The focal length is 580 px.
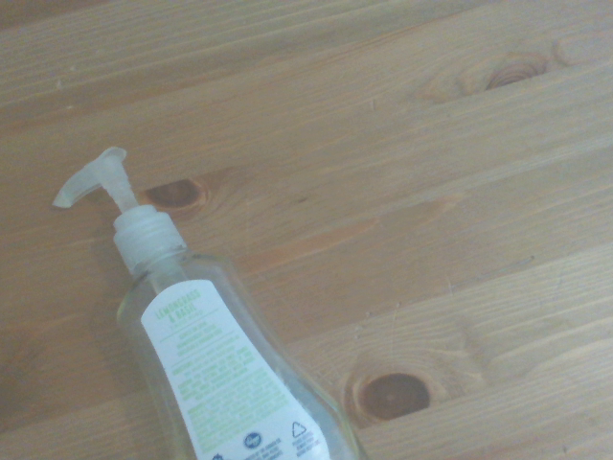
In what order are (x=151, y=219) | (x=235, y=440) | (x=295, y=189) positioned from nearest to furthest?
(x=235, y=440), (x=151, y=219), (x=295, y=189)

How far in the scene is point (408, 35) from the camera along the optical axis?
12.01 inches

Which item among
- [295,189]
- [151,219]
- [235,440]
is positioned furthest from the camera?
[295,189]

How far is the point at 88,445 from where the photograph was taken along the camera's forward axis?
0.258 meters

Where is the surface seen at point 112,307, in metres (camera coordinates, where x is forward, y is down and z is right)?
(0.270, 0.033, -0.089)

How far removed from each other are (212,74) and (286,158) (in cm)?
5.9

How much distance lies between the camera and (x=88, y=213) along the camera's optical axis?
0.916 feet

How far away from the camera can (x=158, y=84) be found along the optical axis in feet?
0.967

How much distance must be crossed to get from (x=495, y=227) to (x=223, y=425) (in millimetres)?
159

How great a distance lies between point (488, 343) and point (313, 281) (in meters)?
0.086

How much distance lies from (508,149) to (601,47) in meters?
0.079

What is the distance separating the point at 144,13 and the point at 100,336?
0.166m

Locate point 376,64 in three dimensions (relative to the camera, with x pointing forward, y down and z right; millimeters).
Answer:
(301, -89, 38)

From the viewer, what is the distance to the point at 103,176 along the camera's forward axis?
0.271m

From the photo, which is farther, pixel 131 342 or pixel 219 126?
pixel 219 126

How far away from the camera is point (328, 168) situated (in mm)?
288

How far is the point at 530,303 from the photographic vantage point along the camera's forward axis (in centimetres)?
27.6

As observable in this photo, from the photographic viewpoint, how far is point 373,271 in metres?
0.277

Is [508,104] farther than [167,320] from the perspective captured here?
Yes

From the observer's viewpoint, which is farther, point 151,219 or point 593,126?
point 593,126

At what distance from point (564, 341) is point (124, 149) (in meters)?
0.229

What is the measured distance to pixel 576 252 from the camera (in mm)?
282

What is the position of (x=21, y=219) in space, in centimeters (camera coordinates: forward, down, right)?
(27.8, -0.8, -13.4)
